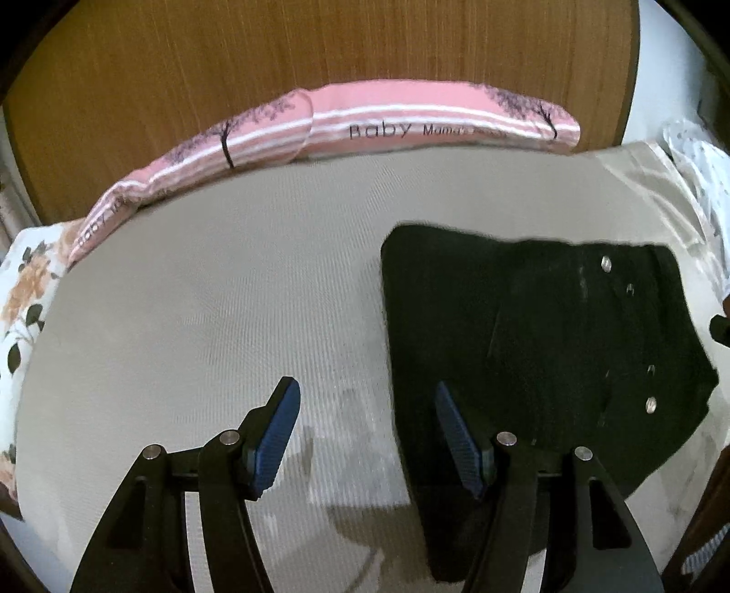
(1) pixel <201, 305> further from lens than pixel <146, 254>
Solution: nope
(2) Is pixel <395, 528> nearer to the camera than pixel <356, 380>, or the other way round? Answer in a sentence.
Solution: Pixel <395, 528> is in front.
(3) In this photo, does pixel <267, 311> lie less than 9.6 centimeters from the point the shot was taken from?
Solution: nope
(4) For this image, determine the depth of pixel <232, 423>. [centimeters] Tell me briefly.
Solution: Depth: 17.7 centimeters.
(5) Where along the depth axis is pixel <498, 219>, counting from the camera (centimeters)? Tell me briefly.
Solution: Somewhere near 28.9 centimeters.
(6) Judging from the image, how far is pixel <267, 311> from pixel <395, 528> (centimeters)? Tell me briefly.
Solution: approx 19.4 centimeters
